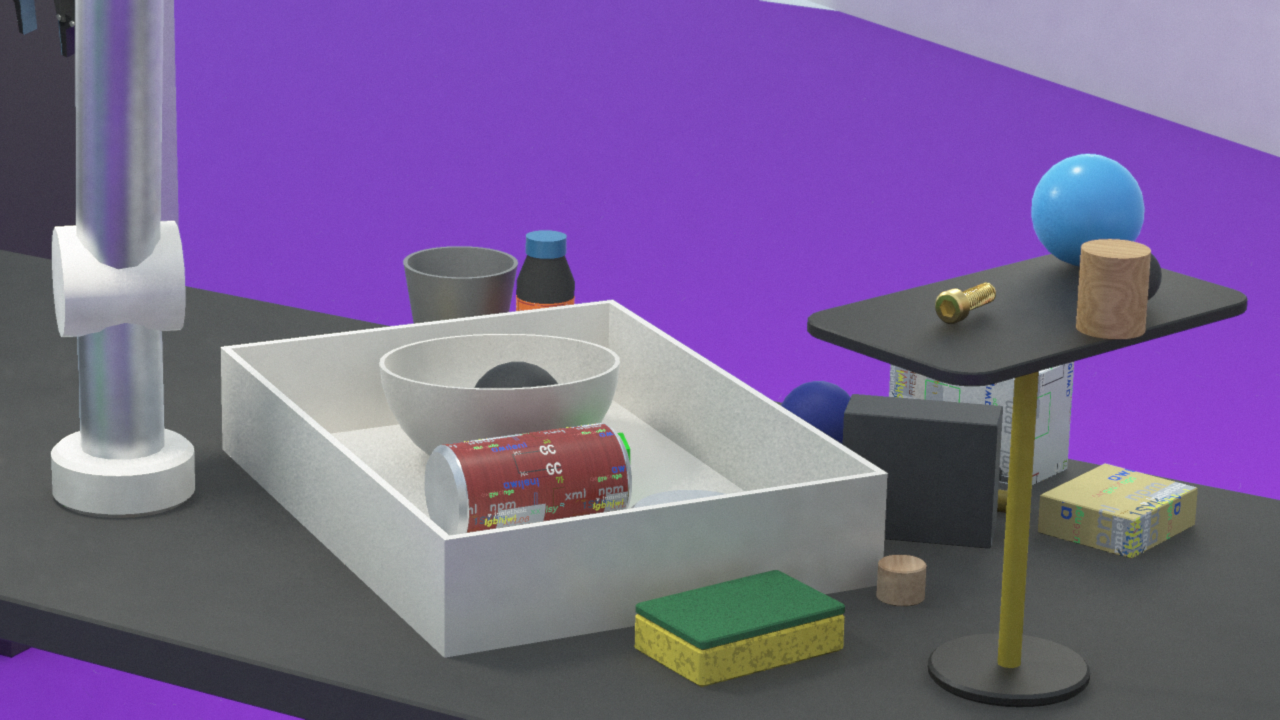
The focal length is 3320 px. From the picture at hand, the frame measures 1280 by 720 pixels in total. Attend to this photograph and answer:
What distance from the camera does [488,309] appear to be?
2463 millimetres

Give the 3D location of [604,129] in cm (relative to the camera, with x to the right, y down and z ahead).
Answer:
(-6.6, -42.8, 616.0)

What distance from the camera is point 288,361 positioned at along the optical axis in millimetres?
2314

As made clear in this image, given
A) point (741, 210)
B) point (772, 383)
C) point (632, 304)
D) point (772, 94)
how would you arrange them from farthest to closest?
point (772, 94) → point (741, 210) → point (632, 304) → point (772, 383)

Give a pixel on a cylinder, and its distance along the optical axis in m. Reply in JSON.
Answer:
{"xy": [901, 580], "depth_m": 2.062}

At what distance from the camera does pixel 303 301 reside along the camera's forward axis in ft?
16.69

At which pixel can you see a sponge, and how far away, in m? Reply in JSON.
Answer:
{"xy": [739, 627], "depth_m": 1.953}

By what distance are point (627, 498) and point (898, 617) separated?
21.0 cm

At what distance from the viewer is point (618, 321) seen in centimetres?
240.3

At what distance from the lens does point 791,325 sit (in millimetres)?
5024

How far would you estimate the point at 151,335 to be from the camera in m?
2.18

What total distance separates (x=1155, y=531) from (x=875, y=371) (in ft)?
8.69

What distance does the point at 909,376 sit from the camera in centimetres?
230.2

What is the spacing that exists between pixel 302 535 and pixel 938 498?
1.361ft

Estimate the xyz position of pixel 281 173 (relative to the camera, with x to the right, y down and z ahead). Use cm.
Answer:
(-62.7, -32.6, 580.7)

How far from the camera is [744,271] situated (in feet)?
17.37

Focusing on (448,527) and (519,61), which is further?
(519,61)

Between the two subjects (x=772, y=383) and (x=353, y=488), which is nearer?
(x=353, y=488)

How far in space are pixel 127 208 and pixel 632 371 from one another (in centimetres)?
43.2
